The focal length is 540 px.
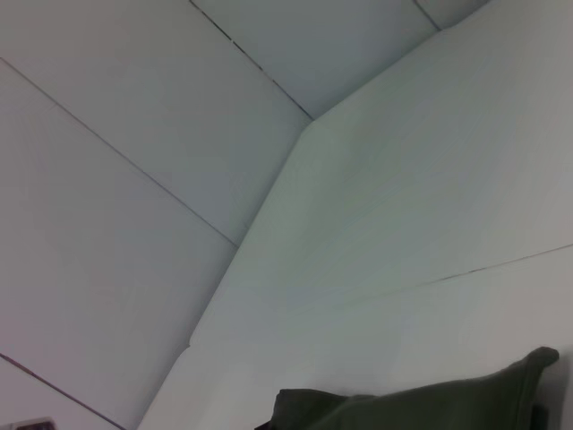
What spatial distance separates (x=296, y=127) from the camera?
1236mm

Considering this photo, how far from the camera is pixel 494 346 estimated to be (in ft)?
1.324

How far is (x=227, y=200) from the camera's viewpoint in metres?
1.090

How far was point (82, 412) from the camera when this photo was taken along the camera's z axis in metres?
0.850

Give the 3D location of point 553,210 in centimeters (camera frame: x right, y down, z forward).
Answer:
(21.6, -0.6, 45.1)

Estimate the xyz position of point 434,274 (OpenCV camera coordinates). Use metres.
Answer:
(0.136, 0.054, 0.515)

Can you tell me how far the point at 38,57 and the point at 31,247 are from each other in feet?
1.073

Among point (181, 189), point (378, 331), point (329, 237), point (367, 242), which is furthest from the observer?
point (181, 189)

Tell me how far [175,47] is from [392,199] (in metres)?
0.632

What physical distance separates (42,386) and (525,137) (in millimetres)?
748

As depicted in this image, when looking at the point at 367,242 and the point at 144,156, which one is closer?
the point at 367,242

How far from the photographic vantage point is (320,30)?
41.84 inches

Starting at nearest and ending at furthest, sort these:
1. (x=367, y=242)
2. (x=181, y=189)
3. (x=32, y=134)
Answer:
(x=367, y=242) → (x=32, y=134) → (x=181, y=189)

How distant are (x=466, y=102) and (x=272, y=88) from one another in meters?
0.597

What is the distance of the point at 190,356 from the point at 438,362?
540 millimetres

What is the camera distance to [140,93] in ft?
3.371

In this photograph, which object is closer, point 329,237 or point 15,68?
point 329,237

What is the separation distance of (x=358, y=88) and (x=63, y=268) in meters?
0.666

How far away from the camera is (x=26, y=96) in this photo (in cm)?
90.4

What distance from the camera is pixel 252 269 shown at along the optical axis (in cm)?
92.3

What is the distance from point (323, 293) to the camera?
663 millimetres

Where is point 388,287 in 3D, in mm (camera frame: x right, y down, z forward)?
(100, 72, 562)

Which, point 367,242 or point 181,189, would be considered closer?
point 367,242
